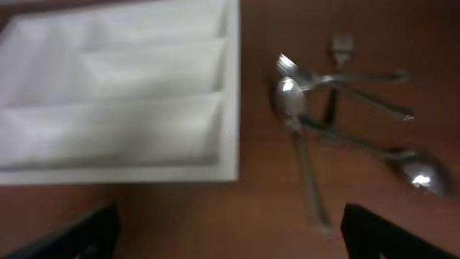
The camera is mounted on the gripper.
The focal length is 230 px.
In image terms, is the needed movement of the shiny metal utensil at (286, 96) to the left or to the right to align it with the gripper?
Left
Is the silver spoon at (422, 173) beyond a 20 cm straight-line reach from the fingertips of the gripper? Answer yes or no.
Yes
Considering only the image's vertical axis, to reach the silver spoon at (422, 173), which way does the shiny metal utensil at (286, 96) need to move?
Down
